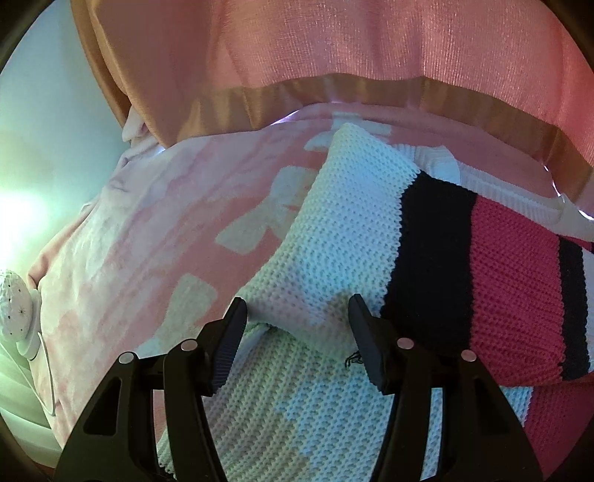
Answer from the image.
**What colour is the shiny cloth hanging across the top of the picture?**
pink

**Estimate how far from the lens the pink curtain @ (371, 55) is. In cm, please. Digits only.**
17.4

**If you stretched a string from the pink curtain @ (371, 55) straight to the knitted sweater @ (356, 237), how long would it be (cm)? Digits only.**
20.9

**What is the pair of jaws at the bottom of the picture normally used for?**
It is used for gripping and picking things up.

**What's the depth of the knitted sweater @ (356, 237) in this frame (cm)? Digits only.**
12.8

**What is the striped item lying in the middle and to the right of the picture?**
a knitted sweater

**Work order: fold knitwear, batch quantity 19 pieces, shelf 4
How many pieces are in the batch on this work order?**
19 pieces

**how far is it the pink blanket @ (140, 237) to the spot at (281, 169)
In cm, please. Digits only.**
17.5

